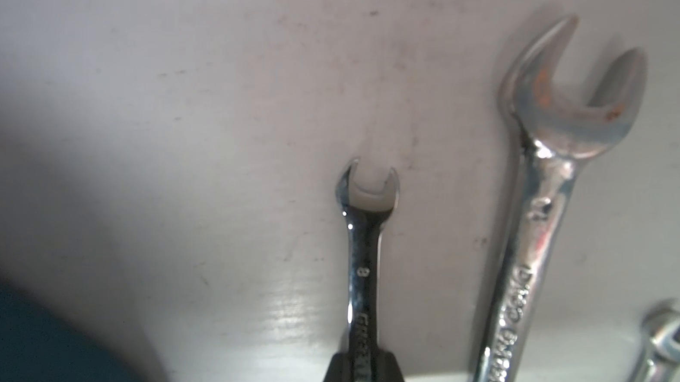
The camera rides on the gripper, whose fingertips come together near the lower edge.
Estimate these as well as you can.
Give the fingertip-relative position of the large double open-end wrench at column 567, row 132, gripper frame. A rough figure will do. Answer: Right by 5 centimetres, up by 7 centimetres, forward by 1 centimetre.
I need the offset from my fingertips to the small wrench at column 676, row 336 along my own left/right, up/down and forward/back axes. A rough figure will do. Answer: Right by 9 centimetres, up by 2 centimetres, back by 0 centimetres.
